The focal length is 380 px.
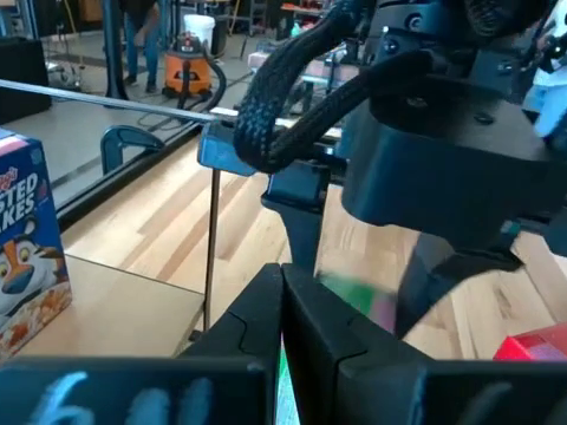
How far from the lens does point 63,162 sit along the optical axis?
2.40 meters

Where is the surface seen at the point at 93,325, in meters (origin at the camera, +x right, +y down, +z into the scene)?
(-0.126, 0.075, 0.243)

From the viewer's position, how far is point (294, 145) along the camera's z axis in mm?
114

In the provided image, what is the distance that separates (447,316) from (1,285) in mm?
355

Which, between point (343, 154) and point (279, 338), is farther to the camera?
point (343, 154)

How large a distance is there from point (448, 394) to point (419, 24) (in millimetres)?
144

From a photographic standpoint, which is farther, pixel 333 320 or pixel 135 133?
pixel 135 133

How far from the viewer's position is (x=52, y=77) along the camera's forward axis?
3.52 meters

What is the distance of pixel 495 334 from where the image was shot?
0.36 metres

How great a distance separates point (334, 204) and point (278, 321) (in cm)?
46.9

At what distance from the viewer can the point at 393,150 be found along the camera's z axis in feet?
0.35

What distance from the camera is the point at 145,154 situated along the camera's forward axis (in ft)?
1.84

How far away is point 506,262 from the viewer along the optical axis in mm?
166

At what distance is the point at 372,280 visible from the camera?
15.77 inches

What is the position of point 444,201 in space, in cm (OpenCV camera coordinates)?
(4.5, -0.3, 11.2)

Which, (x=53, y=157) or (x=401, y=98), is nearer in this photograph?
(x=401, y=98)

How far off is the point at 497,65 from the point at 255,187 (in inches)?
16.56
